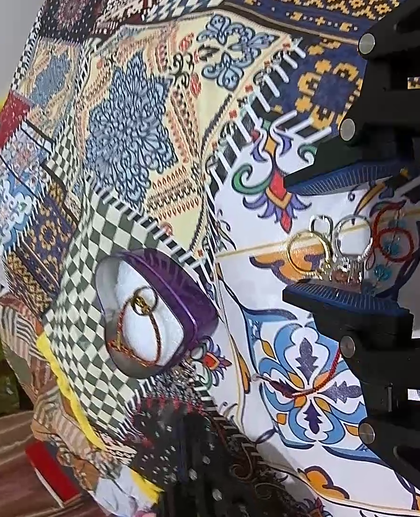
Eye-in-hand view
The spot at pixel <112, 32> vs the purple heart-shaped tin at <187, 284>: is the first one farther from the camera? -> yep
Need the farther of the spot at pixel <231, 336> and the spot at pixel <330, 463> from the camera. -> the spot at pixel <231, 336>
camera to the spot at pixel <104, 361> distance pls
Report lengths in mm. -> 271 millimetres
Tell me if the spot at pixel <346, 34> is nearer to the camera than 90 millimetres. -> nope
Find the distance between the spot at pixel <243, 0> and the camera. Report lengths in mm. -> 142 millimetres
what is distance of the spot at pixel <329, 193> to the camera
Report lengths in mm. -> 120 millimetres
